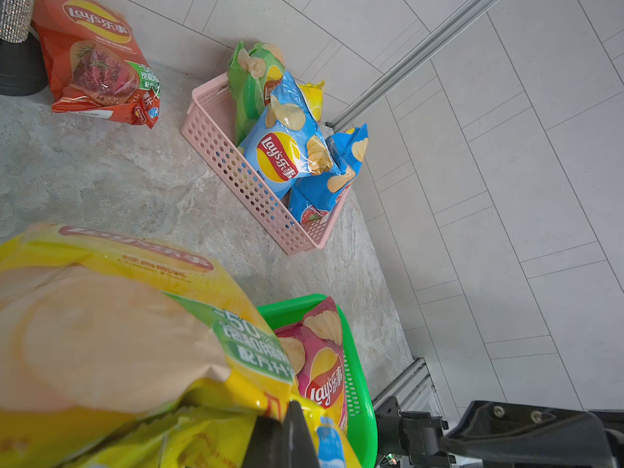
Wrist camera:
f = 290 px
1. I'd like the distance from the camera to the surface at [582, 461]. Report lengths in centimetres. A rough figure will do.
Maybe 17 centimetres.
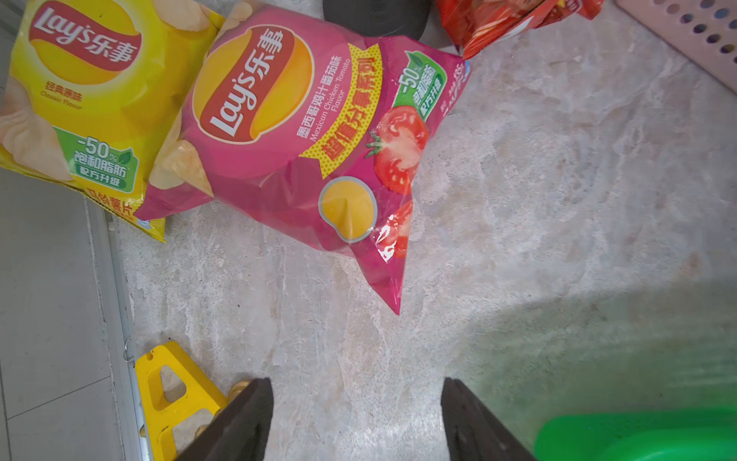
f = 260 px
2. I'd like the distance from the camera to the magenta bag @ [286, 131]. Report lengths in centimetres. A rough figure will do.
Maybe 16 centimetres.
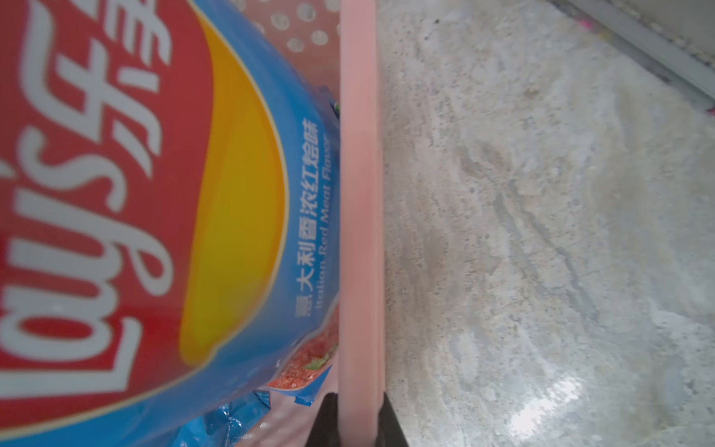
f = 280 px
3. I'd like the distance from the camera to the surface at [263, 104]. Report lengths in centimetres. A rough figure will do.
Maybe 7 centimetres.
